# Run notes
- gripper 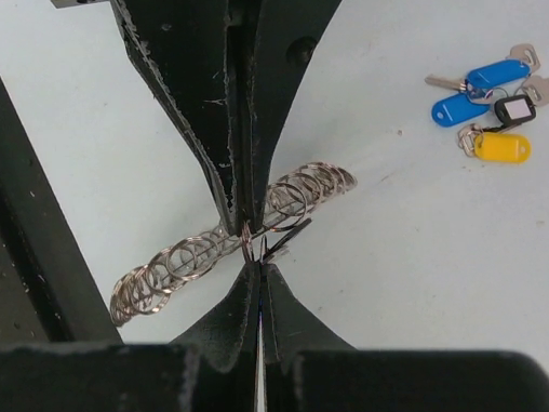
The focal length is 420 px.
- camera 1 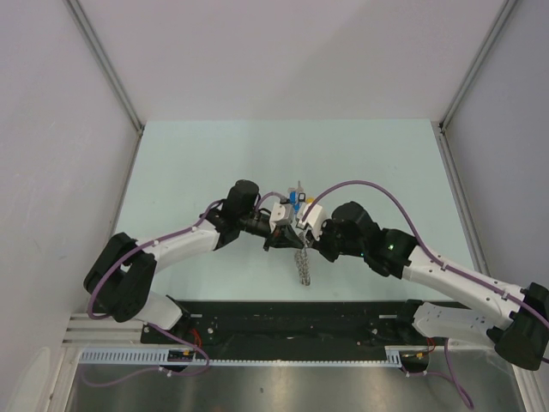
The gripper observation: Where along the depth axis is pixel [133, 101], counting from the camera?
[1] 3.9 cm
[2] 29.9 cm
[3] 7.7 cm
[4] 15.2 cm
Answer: [2] 29.9 cm
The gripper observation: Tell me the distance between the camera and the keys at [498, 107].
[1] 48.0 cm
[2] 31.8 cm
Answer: [2] 31.8 cm
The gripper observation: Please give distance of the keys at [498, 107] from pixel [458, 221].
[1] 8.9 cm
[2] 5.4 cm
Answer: [1] 8.9 cm
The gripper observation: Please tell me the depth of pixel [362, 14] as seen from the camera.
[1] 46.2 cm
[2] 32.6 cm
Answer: [2] 32.6 cm
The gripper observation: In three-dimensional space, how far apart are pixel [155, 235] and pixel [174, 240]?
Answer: 1.4 cm
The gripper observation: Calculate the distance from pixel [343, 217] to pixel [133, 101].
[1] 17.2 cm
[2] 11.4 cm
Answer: [1] 17.2 cm
